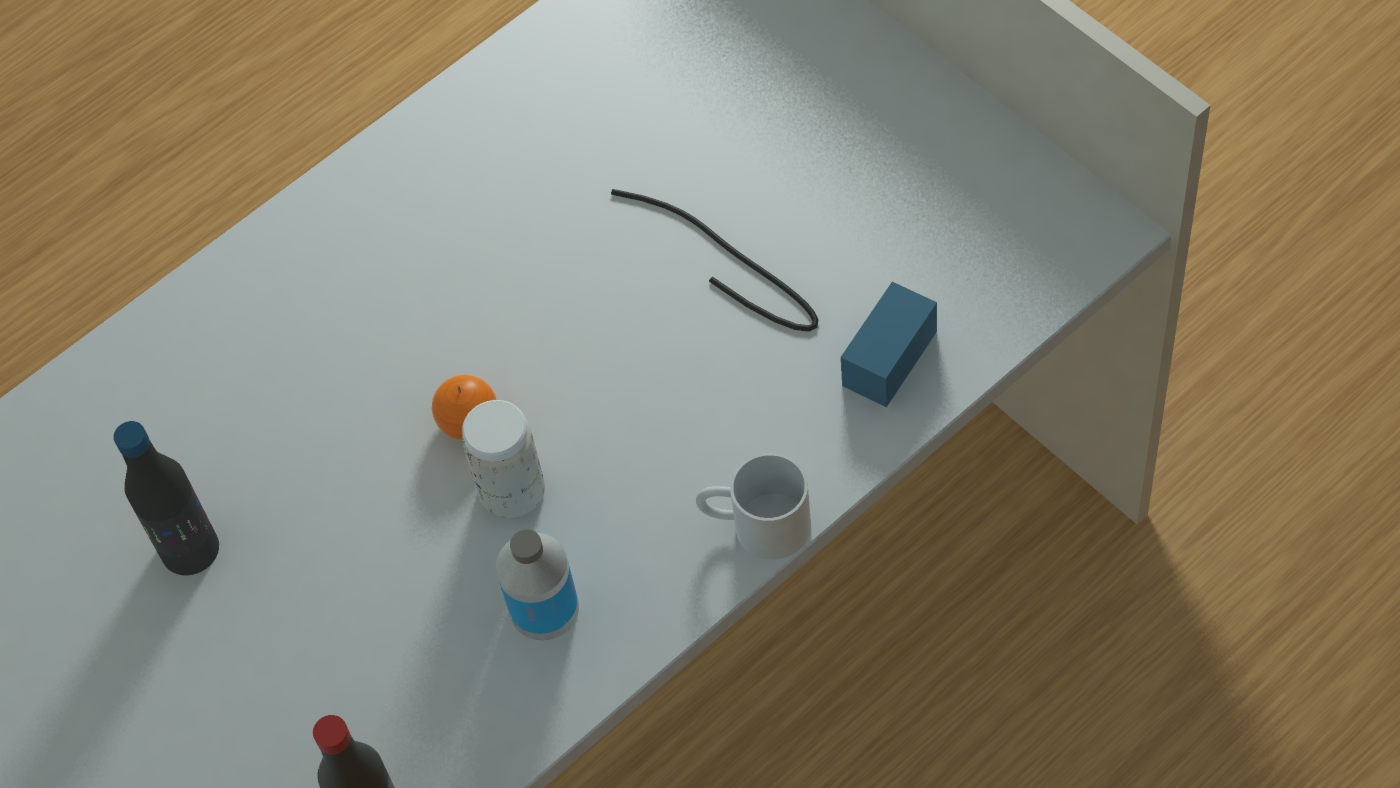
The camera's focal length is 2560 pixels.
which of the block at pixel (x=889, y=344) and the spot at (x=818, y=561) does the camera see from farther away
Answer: spot at (x=818, y=561)
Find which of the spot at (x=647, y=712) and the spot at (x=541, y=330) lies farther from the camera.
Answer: spot at (x=647, y=712)
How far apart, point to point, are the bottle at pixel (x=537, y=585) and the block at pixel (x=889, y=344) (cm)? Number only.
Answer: 45
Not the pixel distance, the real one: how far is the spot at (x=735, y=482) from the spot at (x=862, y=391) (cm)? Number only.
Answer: 20
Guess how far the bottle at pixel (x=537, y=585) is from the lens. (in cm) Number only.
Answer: 243
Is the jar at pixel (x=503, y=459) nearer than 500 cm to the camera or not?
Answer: Yes
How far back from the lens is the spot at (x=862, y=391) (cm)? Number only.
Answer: 262
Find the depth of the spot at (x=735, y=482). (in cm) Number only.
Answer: 250
